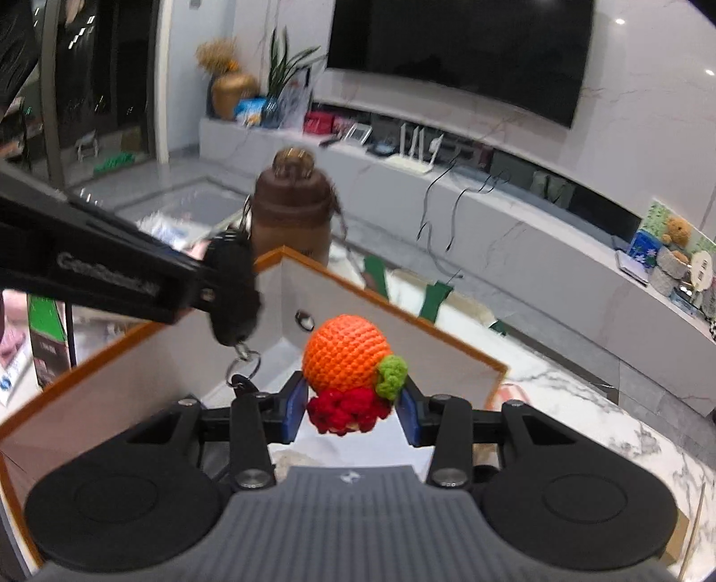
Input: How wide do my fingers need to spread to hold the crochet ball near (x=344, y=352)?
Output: 3.6 centimetres.
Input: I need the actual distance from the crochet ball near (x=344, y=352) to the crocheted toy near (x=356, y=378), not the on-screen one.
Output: 1.1 centimetres.
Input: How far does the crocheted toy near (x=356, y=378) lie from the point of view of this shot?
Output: 12.5 centimetres.
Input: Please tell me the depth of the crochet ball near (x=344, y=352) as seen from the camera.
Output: 12.9 centimetres.
